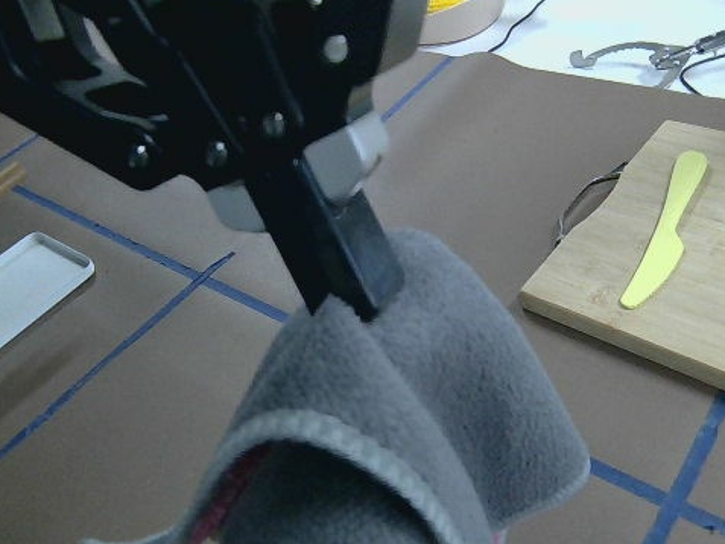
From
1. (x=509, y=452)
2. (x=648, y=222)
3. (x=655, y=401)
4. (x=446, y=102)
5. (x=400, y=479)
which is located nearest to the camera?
(x=400, y=479)

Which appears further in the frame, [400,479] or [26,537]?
[26,537]

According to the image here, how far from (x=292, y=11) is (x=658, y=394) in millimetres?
366

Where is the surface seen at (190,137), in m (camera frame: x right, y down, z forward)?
(-0.040, -0.031, 0.164)

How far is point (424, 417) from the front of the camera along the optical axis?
167mm

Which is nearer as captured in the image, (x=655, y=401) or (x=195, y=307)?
(x=655, y=401)

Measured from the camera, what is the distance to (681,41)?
3.067ft

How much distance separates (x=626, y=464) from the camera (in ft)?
1.320

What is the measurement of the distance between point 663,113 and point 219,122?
0.585 m

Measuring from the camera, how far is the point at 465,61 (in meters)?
0.792

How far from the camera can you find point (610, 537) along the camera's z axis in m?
0.374

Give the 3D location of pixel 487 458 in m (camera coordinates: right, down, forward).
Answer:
(0.034, 0.051, 0.192)

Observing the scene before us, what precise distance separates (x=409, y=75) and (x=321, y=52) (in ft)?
2.202

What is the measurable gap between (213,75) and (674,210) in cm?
45.3

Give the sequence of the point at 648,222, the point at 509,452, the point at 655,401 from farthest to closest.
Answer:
the point at 648,222 > the point at 655,401 > the point at 509,452

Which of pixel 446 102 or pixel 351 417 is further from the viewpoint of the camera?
pixel 446 102

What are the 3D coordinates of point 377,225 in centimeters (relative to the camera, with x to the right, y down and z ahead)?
(0.4, -1.2, 18.1)

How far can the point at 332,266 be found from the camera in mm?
170

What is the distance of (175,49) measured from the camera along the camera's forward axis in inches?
6.05

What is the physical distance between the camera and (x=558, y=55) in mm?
973

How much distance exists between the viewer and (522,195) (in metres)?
0.601

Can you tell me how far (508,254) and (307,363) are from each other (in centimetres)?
40.6

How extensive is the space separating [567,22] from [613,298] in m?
0.689
